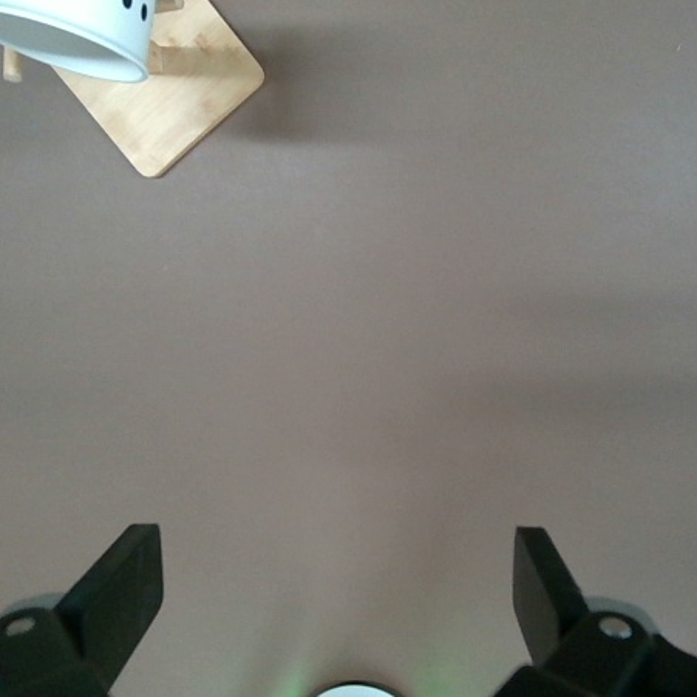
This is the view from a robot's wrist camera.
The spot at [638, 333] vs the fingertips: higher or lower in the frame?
higher
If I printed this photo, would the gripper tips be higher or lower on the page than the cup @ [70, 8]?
lower
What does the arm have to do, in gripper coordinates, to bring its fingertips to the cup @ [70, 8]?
5.8in to the left, 8.5in up, 6.4in forward
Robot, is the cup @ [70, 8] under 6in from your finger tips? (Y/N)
N
